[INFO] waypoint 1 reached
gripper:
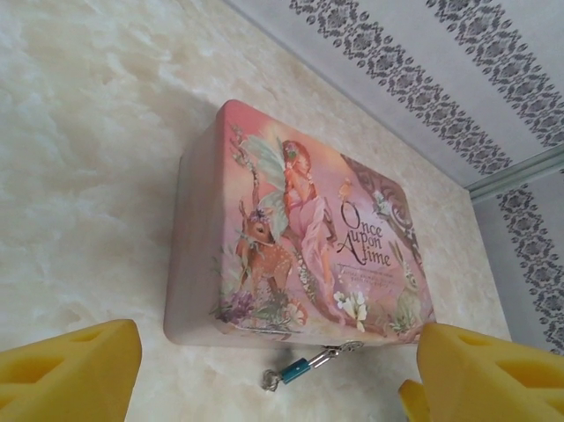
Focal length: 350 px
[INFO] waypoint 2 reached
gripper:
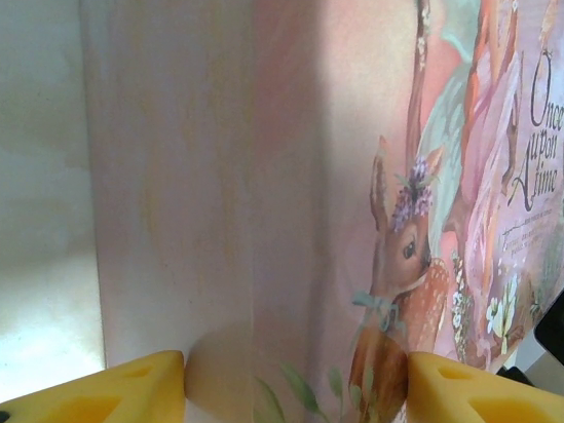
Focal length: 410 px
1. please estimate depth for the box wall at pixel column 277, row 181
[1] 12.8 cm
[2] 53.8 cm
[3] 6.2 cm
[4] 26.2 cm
[3]
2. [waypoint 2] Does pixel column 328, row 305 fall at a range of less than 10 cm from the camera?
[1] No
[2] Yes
[2]
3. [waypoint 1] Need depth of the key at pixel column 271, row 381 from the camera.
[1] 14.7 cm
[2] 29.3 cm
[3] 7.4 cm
[2]
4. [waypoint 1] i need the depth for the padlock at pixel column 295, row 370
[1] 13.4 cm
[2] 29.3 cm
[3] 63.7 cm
[2]
